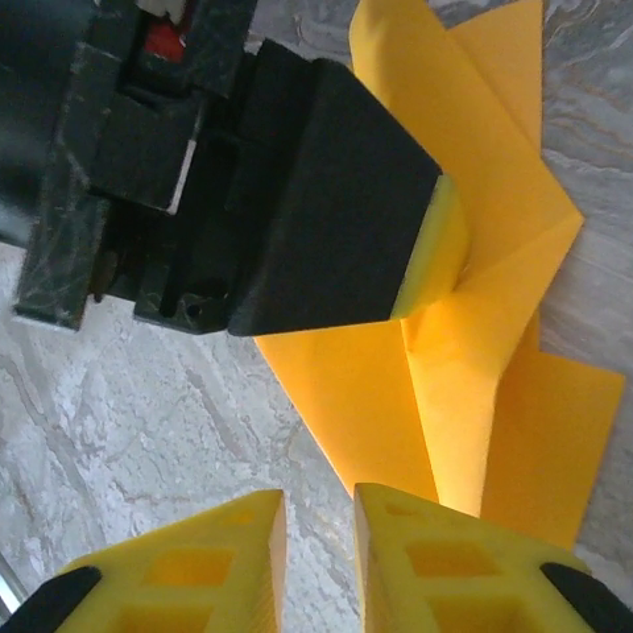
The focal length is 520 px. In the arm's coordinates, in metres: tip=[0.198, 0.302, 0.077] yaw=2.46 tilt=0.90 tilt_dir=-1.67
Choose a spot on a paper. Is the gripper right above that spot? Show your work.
Paper: pixel (442, 405)
Going straight down, the gripper lands at: (434, 495)
Error right in the image ≈ 0.005 m
Error up in the image ≈ 0.023 m
Image right, in the arm's axes = (cos(yaw), sin(yaw)) = (cos(2.46), sin(2.46)) = (-0.777, 0.630)
Image up, in the arm's axes = (-sin(yaw), cos(yaw)) = (-0.630, -0.777)
Move = error right × image right + error up × image up = 0.005 × (-0.777, 0.630) + 0.023 × (-0.630, -0.777) = (-0.018, -0.015) m
New position = tip + move = (0.198, 0.302) + (-0.018, -0.015) = (0.180, 0.287) m
Length of the move = √((-0.018)² + (-0.015)²) = 0.023 m
Lined up (within 0.02 m)? 0.023 ≥ 0.02, so no
